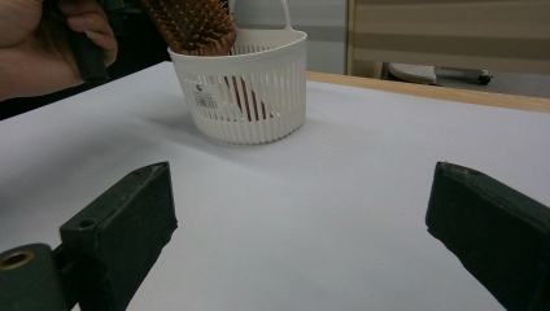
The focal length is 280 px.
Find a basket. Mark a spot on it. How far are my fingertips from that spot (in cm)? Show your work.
Where the fingertips would meet: pixel (296, 171), depth ≈ 11.2 cm
Basket: pixel (239, 97), depth ≈ 28.1 cm
Ahead = object depth − fingertip depth = 28.1 − 11.2 = 16.9 cm
Right of the fingertips ≈ -4.4 cm
Down from the fingertips ≈ -6.4 cm
Total distance = √(ahead² + right² + down²) = √(16.9² + (-4.4)² + (-6.4)²) = 18.6 cm
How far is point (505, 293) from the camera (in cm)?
6.7
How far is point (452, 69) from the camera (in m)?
1.958
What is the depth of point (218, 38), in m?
0.320
